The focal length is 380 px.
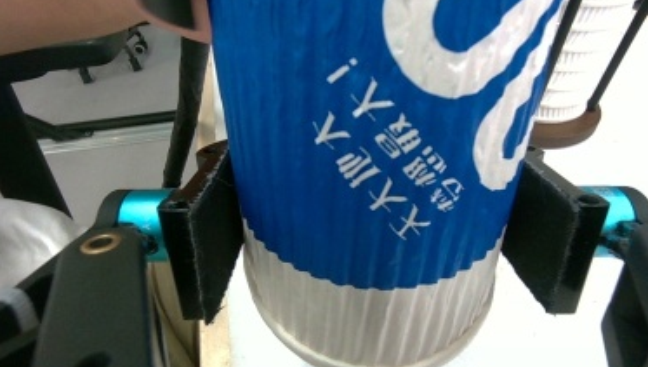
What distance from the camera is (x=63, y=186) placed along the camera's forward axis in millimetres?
1234

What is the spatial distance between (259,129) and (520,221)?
2.71 inches

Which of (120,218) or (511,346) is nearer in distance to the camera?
(120,218)

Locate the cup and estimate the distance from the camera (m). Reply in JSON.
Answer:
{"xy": [376, 150], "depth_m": 0.062}

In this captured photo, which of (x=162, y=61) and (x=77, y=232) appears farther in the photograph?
(x=162, y=61)

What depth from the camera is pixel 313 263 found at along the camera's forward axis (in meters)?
0.076

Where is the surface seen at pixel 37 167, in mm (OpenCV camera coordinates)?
(-303, -17, 406)

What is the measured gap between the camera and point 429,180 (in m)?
0.064

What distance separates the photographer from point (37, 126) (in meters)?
1.338

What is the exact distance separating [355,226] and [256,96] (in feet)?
0.095

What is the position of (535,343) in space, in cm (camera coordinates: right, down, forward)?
(10.0, 7.6, 17.4)

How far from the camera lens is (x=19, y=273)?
10.40 inches

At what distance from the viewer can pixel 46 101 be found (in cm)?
159.5

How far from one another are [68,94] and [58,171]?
1.685 ft

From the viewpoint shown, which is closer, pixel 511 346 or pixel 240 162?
pixel 240 162

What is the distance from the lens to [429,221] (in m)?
0.069

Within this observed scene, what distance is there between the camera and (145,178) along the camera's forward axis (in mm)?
1253

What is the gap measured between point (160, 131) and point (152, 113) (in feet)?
0.303
